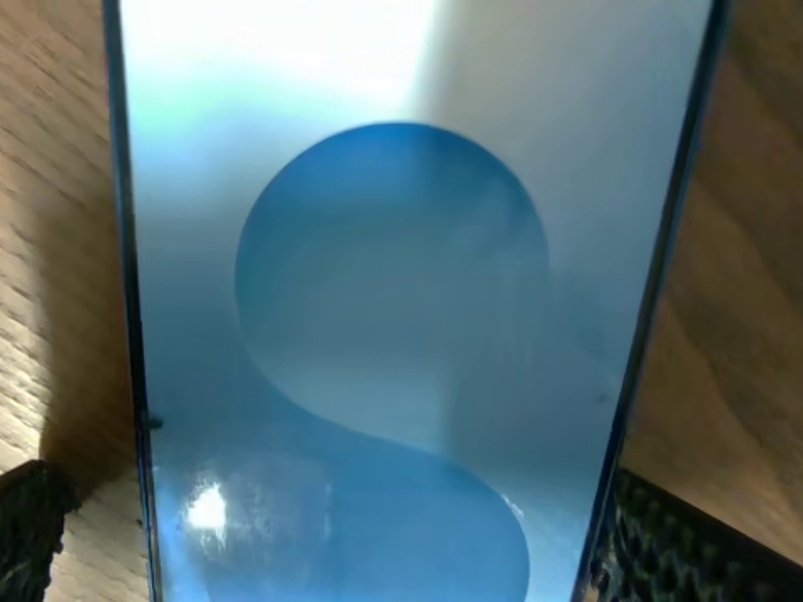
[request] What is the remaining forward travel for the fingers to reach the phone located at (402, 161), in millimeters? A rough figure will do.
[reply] 8 millimeters
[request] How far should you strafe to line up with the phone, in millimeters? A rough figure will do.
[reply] right 12 millimeters
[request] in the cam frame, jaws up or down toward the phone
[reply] up
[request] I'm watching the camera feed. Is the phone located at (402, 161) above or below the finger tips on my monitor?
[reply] above
